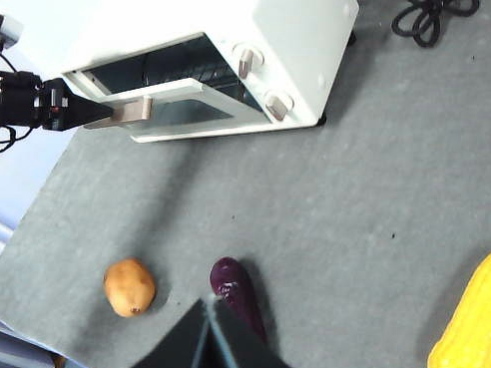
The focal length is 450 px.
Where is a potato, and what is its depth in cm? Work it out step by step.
Pixel: (129, 283)
Edge pixels: (108, 298), (151, 276)
Span in the image = sqrt((151 - 108)^2 + (298 - 276)^2) = 48 px
Physical span: about 6.2 cm
Distance from the camera = focal length * physical span / span in the image = 450 * 6.2 / 48 = 58.1 cm
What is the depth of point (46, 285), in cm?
78.6
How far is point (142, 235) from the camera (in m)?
0.701
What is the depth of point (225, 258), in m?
0.532
